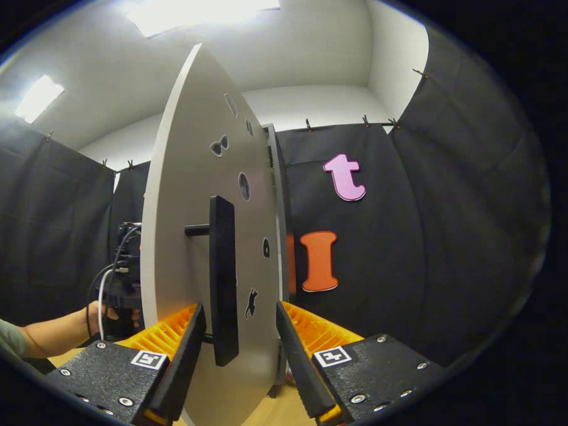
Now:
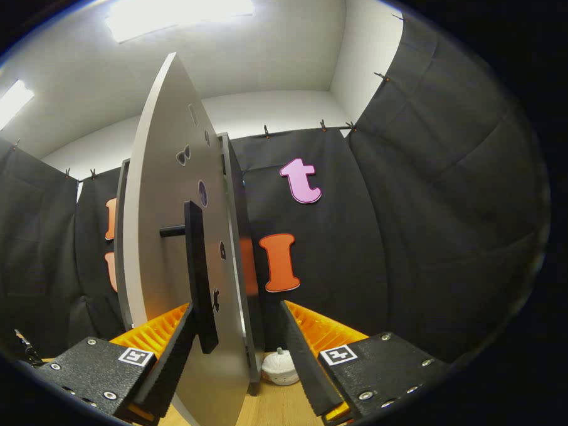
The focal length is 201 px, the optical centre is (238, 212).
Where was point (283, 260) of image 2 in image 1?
[323, 258]
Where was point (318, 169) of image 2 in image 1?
[363, 165]
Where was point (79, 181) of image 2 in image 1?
[116, 172]
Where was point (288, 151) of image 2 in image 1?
[332, 146]
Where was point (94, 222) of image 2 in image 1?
[131, 213]
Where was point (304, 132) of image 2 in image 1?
[347, 127]
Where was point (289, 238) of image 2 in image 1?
[331, 236]
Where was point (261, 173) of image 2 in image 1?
[305, 167]
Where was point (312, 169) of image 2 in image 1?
[356, 165]
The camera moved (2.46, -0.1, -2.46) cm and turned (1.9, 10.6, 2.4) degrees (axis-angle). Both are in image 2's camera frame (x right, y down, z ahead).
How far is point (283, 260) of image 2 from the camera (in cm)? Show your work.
In image 1: (323, 258)
Lens distortion: too large to triangulate
Depth by eye ≈ 87.7 cm
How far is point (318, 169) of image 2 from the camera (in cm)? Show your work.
In image 1: (363, 165)
Lens distortion: too large to triangulate
Depth by eye ≈ 101.9 cm
